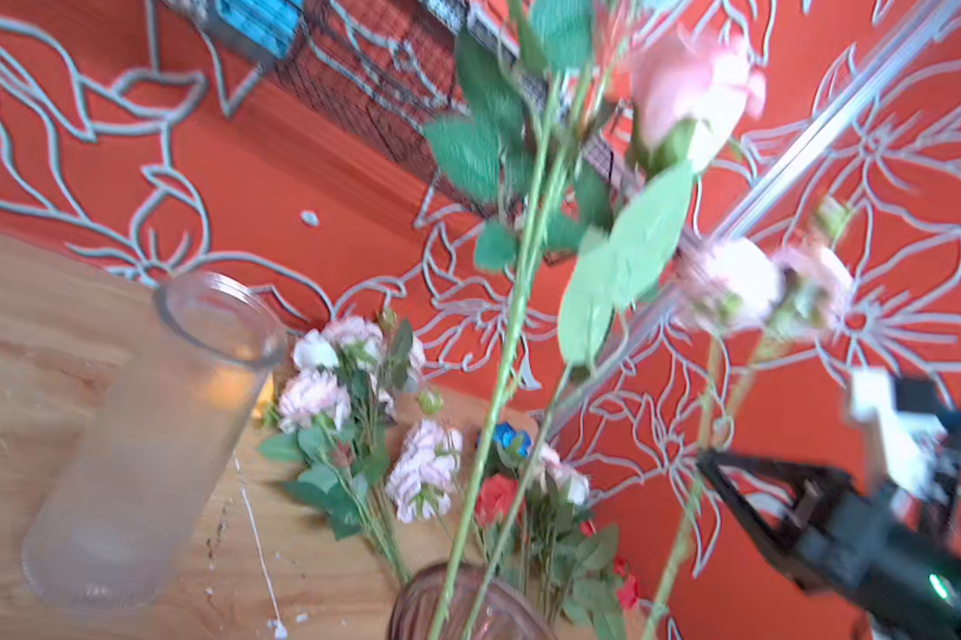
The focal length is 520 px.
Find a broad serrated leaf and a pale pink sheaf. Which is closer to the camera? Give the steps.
Broad serrated leaf: pixel (462, 141), depth ≈ 20.8 cm
Pale pink sheaf: pixel (311, 397), depth ≈ 50.0 cm
Depths: 20.8 < 50.0
Closer: broad serrated leaf
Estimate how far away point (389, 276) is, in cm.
69.9
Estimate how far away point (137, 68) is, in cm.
46.4
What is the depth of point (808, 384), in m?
0.736
